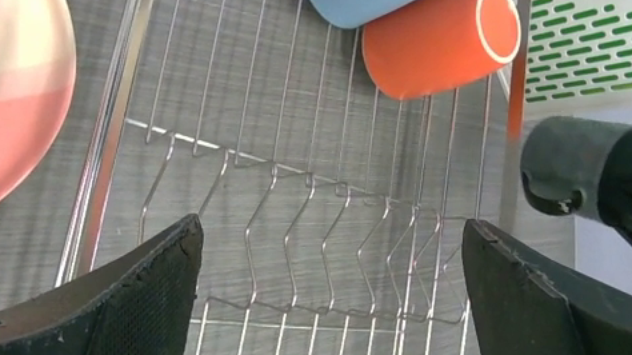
tool tip to the orange mug along axis: 22.3 cm
the plate at (6, 134) lateral side: Left
L/R of the orange mug w.r.t. gripper: Right
the plate at (6, 134) distance from viewpoint: 27.0 cm
